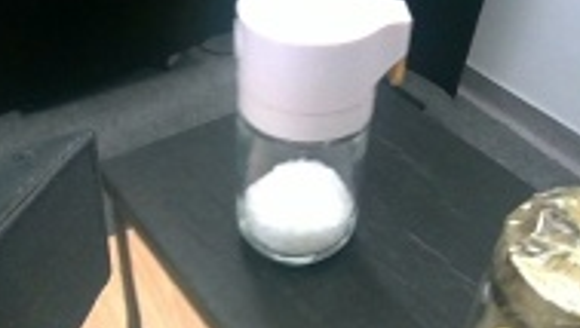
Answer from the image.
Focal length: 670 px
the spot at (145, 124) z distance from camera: 1.78 m
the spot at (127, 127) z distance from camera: 1.77 m
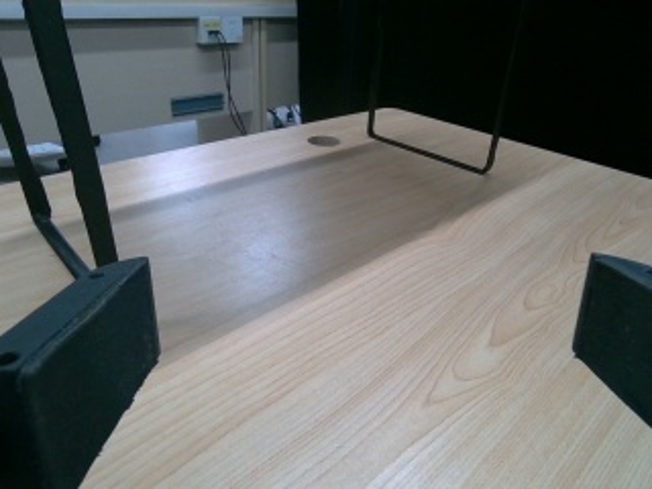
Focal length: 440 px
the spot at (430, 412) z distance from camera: 0.26 m
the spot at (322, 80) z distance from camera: 1.72 m
